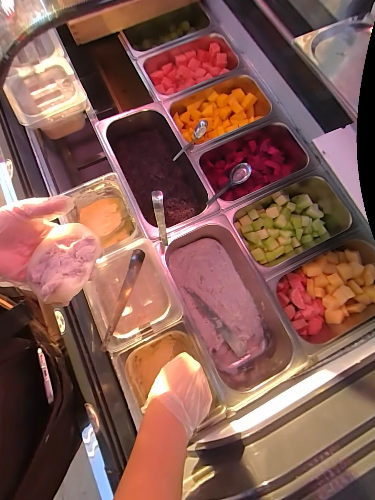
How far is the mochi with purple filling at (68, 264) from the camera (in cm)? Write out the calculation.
Opposite edges: (90, 230), (39, 298)
Physical size across the view: about 11.2 cm
Size in the image = sqrt((90 - 39)^2 + (298 - 230)^2) = 85 px
Focal length: about 240 px
Depth = focal length * physical size / size in the image = 240 * 11.2 / 85 = 31.6 cm
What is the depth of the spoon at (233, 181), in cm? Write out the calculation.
Opposite edges: (206, 203), (251, 169)
Physical size across the view: about 13.3 cm
Size in the image = sqrt((251 - 206)^2 + (203 - 169)^2) = 56 px
Depth = focal length * physical size / size in the image = 240 * 13.3 / 56 = 57.0 cm
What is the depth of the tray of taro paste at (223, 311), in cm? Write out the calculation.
Opposite edges: (185, 232), (268, 391)
Physical size across the view: about 38.0 cm
Size in the image = sqrt((268 - 185)^2 + (391 - 232)^2) = 179 px
Depth = focal length * physical size / size in the image = 240 * 38.0 / 179 = 50.9 cm
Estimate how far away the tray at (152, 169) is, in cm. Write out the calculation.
Opposite edges: (116, 116), (177, 236)
Physical size across the view: about 34.1 cm
Size in the image = sqrt((177 - 116)^2 + (236 - 116)^2) = 135 px
Depth = focal length * physical size / size in the image = 240 * 34.1 / 135 = 60.6 cm
